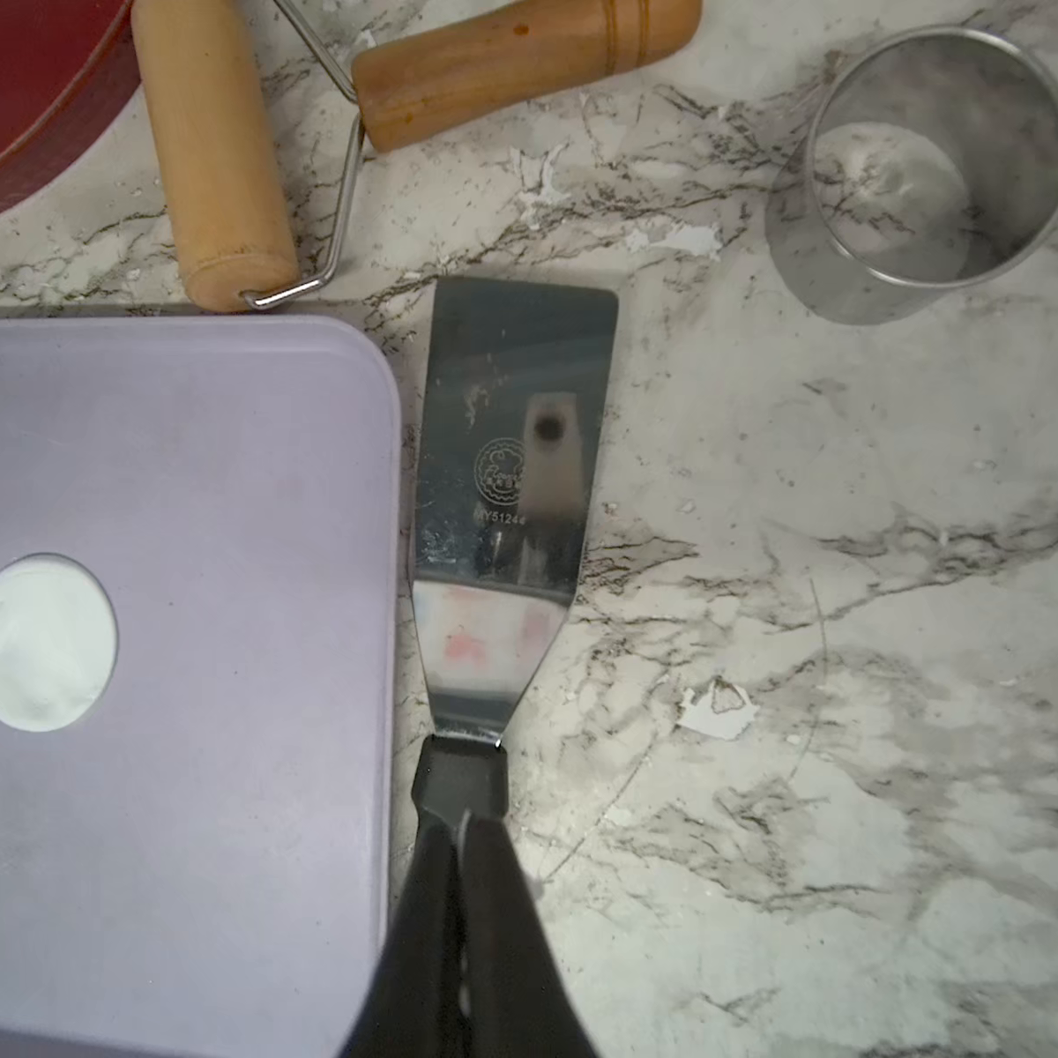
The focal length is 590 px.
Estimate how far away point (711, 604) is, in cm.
20.4
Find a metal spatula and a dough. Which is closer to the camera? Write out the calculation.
Metal spatula: pixel (522, 339), depth ≈ 20.7 cm
Dough: pixel (46, 633), depth ≈ 23.3 cm
Comparison: 20.7 < 23.3
Answer: metal spatula
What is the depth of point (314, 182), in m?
0.225
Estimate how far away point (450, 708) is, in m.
0.211
